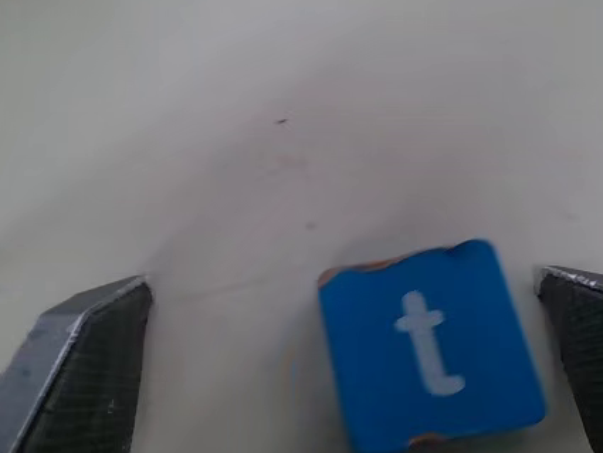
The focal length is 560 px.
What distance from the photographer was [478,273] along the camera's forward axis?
3.73 inches

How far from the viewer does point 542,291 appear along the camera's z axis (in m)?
0.101

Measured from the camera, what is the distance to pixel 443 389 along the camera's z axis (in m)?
0.086

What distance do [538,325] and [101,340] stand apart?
7.4 cm

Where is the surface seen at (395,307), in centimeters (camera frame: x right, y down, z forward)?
(1.6, 1.3, 9.3)

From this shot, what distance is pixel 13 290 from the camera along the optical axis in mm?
107

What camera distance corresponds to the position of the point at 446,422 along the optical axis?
0.083m

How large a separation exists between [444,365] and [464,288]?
0.014 m

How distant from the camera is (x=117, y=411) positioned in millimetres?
78

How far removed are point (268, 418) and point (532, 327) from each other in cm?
5.0

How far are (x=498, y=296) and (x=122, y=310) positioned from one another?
0.198ft

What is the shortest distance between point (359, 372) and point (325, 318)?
1.1cm

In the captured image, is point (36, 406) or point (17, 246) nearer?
point (36, 406)

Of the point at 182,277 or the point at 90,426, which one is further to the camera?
the point at 182,277

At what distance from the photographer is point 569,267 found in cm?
10.5

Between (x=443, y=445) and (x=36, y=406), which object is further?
(x=443, y=445)

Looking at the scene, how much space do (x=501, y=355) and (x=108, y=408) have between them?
0.060 m

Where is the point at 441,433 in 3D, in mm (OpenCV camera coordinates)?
(21, 31, 82)

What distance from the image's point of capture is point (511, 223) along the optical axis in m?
0.110

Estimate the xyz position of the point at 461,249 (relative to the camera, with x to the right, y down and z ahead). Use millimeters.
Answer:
(28, 4, 97)

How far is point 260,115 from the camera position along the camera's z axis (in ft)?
0.411
